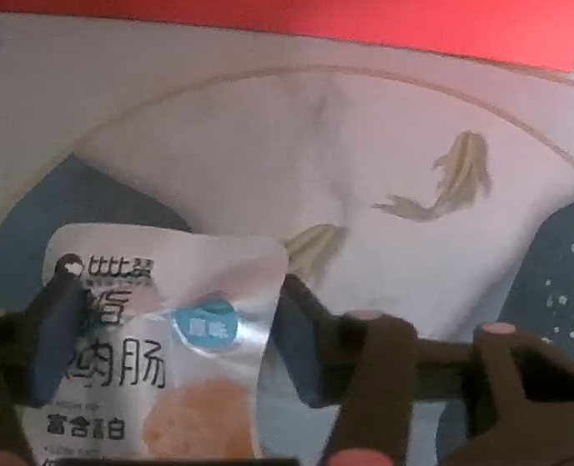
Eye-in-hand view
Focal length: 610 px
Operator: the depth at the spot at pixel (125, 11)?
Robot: 8.8 in
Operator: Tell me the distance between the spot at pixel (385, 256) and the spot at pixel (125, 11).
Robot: 5.3 in
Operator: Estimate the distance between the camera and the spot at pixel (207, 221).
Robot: 7.5 in
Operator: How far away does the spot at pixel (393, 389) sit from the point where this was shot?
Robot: 3.1 in
